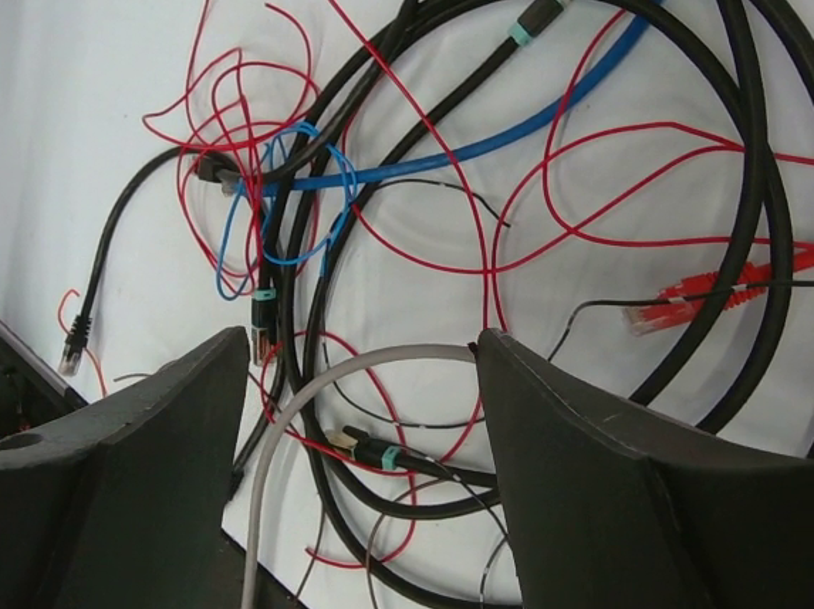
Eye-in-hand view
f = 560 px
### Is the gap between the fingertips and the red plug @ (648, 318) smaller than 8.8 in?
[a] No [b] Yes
b

